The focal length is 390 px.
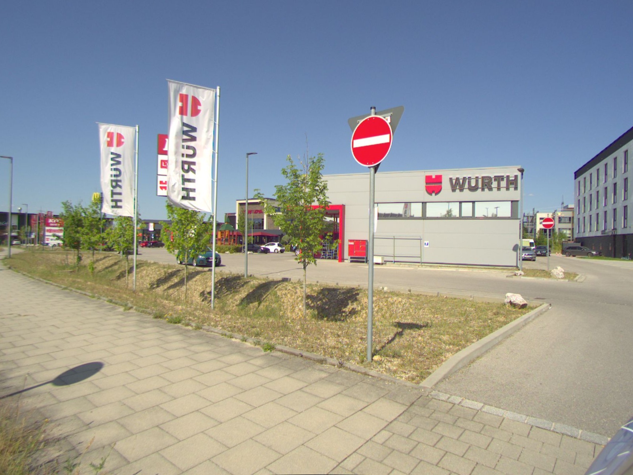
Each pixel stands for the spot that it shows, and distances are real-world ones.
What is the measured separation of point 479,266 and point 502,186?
17.8 feet

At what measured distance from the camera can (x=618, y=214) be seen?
50.1 metres

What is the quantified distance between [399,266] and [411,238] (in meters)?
3.84

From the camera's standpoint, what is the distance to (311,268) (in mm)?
24270

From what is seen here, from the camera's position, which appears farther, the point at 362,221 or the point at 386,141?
the point at 362,221

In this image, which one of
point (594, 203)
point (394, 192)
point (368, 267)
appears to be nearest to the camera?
point (368, 267)

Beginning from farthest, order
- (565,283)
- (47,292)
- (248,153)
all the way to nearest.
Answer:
(248,153), (565,283), (47,292)

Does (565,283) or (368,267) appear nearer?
(565,283)

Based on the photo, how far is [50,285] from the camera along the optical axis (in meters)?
11.3

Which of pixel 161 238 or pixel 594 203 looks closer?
pixel 161 238

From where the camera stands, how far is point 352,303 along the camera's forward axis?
13.3 meters

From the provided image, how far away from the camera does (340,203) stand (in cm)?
3018

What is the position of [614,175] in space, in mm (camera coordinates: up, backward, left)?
(7686, -50803, -38832)

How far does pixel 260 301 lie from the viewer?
15.7 m

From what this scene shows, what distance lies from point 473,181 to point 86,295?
968 inches

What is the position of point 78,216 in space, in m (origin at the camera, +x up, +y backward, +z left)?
(1.36, -26.44, 15.96)

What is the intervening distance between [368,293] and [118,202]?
1203 centimetres

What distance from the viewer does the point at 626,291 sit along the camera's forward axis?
46.6 feet

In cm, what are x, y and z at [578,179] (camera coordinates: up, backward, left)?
(1008, -7106, -4763)

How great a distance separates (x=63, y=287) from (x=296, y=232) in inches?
257

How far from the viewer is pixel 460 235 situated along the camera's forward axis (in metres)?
27.3

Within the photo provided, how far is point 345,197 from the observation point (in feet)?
101

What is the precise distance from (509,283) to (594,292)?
3.19 m
